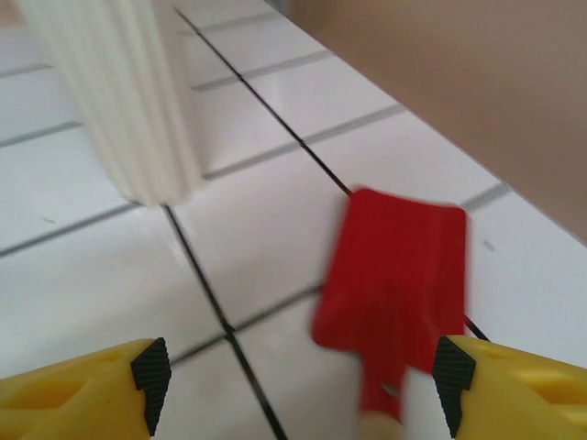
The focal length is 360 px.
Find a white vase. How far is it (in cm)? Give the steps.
Position in the image: (119, 93)
Opposite edges: (80, 111), (182, 54)
Size in the image = √((182 - 80)² + (111 - 54)²) = 117 px
Real size ≈ 5.3 cm
Depth = focal length · real size / size in the image = 360 · 5.3 / 117 = 16.3 cm
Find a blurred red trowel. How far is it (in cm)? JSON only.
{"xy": [393, 275], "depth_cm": 17.4}
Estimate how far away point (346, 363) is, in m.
0.157
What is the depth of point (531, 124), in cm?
25.0
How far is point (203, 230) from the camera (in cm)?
20.3
